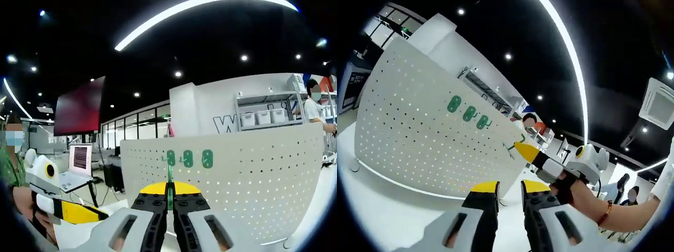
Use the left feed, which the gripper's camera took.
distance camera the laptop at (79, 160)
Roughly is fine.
Depth: 604 millimeters.
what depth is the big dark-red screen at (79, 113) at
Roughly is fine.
Around 547 millimeters.
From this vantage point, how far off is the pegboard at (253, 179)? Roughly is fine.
Approximately 170 millimeters.
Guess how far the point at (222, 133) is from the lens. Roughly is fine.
Roughly 2391 millimeters from the viewpoint.
